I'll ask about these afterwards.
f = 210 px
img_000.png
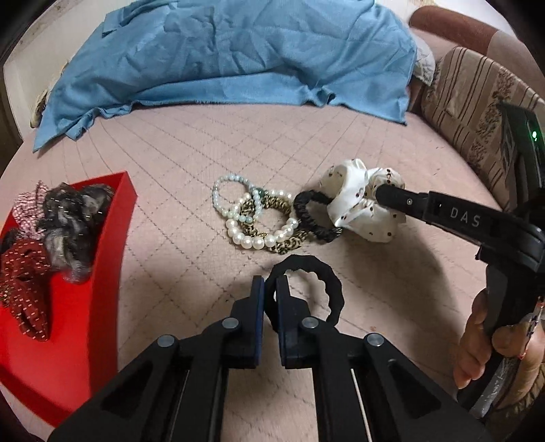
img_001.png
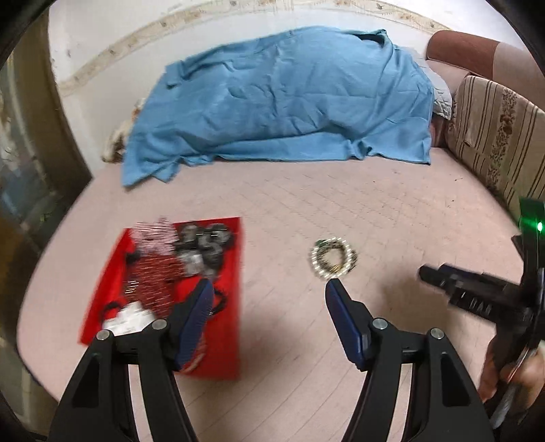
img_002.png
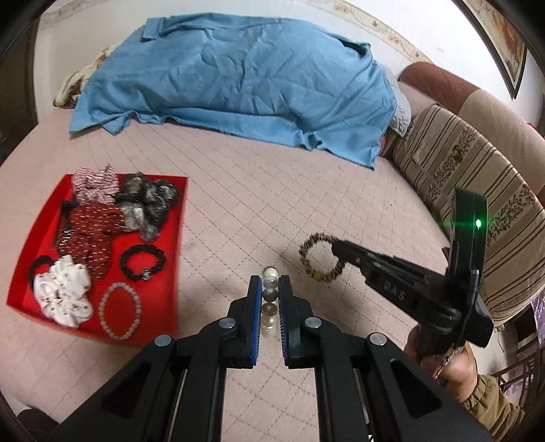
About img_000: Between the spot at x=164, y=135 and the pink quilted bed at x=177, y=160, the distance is 3.1 in.
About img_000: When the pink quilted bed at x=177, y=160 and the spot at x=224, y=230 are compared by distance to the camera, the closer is the spot at x=224, y=230.
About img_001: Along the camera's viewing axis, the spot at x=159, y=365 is 2.0 in out.
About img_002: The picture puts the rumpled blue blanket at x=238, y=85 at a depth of 17.3 in.
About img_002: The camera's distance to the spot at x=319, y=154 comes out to 21.3 in.
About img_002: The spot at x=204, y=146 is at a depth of 16.4 in.
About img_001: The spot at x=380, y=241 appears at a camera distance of 12.1 in.
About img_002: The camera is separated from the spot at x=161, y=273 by 8.5 in.
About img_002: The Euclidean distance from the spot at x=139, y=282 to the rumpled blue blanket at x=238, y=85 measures 19.4 in.
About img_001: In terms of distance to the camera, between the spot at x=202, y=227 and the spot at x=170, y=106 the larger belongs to the spot at x=170, y=106.
